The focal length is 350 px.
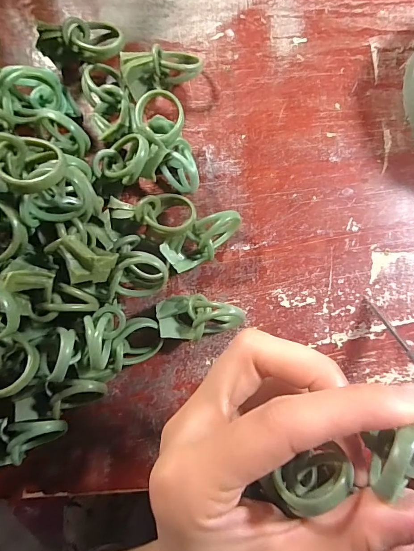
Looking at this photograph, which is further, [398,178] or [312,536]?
[398,178]

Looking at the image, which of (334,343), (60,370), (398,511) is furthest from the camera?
(334,343)

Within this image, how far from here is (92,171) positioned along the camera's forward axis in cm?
17.7

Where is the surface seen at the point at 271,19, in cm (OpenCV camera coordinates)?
(4.0, -15.6, 20.5)

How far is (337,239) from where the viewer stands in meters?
0.197

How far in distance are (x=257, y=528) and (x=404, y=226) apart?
17.1cm

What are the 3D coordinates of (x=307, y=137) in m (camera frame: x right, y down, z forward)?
(0.060, -0.083, 0.201)

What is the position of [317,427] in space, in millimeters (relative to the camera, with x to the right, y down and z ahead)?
(32, 43, 99)

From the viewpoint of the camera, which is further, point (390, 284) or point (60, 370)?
point (390, 284)

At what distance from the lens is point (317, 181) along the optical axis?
0.653 ft

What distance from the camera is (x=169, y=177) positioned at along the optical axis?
19.8 cm

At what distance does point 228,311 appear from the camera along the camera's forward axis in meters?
0.180

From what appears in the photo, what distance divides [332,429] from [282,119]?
6.77 inches

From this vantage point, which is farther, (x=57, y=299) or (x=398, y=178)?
(x=398, y=178)

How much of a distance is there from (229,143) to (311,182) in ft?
0.174

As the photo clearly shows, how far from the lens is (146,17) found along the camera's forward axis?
0.685 feet

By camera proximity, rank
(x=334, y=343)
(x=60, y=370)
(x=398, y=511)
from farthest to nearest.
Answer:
(x=334, y=343), (x=60, y=370), (x=398, y=511)

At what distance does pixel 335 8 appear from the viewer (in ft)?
0.668

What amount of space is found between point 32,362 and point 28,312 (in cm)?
2.2

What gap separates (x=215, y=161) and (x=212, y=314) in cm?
9.0

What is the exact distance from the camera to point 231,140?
203 millimetres

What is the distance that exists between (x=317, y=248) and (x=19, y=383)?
0.159 m

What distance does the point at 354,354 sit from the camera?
193 mm
